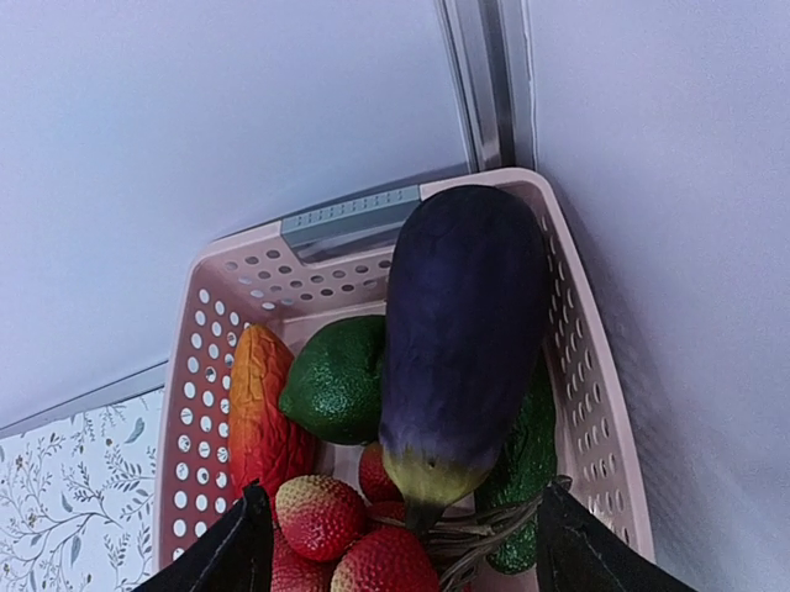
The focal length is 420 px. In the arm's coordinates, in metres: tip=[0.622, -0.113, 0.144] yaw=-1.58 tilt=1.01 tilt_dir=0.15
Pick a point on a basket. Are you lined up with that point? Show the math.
Basket: pixel (300, 271)
Going straight down, the gripper lands at: (438, 512)
Offset right in the image ≈ -0.081 m
Offset up in the image ≈ 0.138 m
Image right, in the arm's axes = (cos(yaw), sin(yaw)) = (cos(-1.58), sin(-1.58)) = (-0.009, -1.000)
Image up, in the arm's axes = (-sin(yaw), cos(yaw)) = (1.000, -0.009)
Move = offset right × image right + offset up × image up = -0.081 × (-0.009, -1.000) + 0.138 × (1.000, -0.009) = (0.139, 0.080) m
Target = tip + move = (0.622, -0.113) + (0.139, 0.080) = (0.761, -0.033) m
Distance to move = √(0.139² + 0.080²) = 0.160 m
Lined up (within 0.02 m)? 0.160 ≥ 0.02, so no
